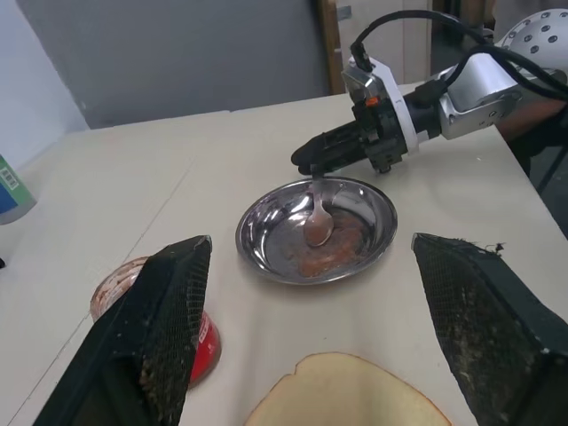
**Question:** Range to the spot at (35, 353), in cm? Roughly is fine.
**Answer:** 28 centimetres.

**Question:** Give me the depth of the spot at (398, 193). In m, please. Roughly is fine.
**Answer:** 0.34 metres.

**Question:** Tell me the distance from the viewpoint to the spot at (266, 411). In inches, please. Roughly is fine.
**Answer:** 8 inches.

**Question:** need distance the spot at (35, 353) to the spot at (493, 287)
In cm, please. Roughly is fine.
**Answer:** 34 centimetres.

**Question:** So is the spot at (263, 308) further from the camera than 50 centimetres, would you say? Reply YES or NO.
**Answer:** NO.

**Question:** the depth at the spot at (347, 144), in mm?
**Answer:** 329 millimetres.

